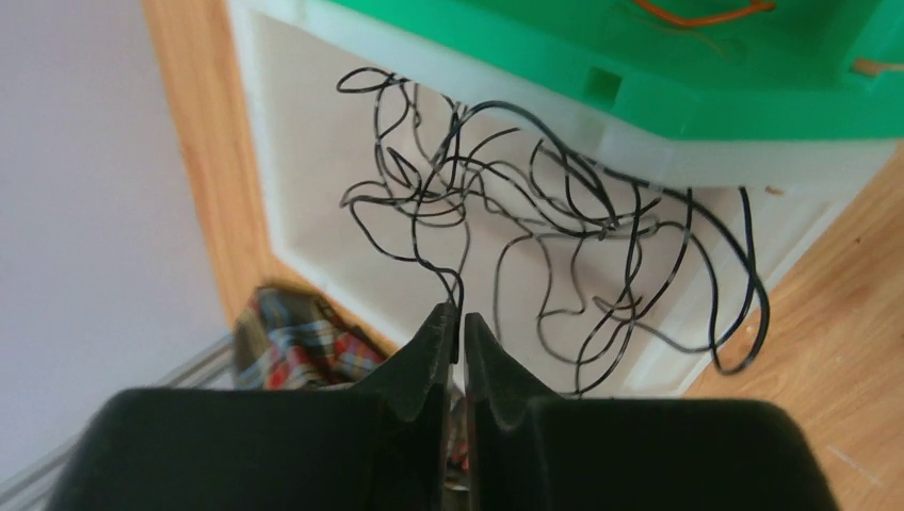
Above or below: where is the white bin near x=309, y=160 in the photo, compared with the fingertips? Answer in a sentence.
In the photo, the white bin near x=309, y=160 is above the fingertips.
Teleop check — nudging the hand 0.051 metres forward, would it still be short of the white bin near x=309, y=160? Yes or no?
Yes.
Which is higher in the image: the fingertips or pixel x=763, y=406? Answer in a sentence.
In the image, the fingertips appear higher than pixel x=763, y=406.
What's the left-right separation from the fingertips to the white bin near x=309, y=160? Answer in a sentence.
Compared with the fingertips, the white bin near x=309, y=160 sits off to the side by 6.2 centimetres to the left.
